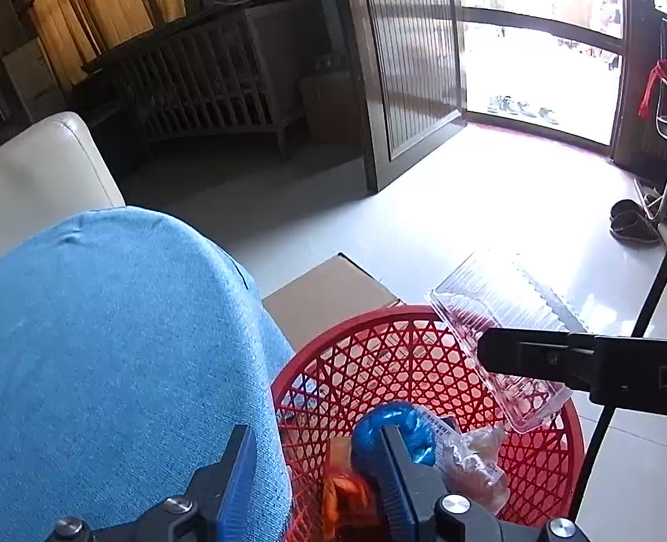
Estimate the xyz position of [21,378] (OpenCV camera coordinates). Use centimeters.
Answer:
(-31.1, 9.0, 26.0)

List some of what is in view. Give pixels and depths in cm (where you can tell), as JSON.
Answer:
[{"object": "clear wrapper", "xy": [479, 461]}, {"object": "blue tablecloth", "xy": [85, 379], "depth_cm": 24.6}, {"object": "blue crumpled bag", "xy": [417, 431], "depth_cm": 26.4}, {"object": "cream sofa", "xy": [13, 175]}, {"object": "basket", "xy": [434, 367], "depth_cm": 33.3}, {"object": "orange wrapper", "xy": [344, 497], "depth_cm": 26.7}]

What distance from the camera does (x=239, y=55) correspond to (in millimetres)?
1565

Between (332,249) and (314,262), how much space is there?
0.284 ft

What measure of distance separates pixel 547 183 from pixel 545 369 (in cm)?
171.4

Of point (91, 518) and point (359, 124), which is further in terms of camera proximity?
point (359, 124)

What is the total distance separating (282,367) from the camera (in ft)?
1.002

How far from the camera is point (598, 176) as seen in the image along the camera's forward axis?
151.7cm

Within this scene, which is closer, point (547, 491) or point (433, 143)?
point (547, 491)

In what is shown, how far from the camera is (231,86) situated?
1727 millimetres

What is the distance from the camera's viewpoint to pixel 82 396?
233mm

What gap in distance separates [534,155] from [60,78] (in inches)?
185.15

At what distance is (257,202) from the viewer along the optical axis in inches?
65.13

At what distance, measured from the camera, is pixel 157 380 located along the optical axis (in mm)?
235

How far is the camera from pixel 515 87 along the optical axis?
6.922 ft

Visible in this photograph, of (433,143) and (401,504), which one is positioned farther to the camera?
(433,143)

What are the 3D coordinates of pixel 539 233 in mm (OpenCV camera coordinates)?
(771, -173, 1241)

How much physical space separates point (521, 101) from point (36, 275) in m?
2.720
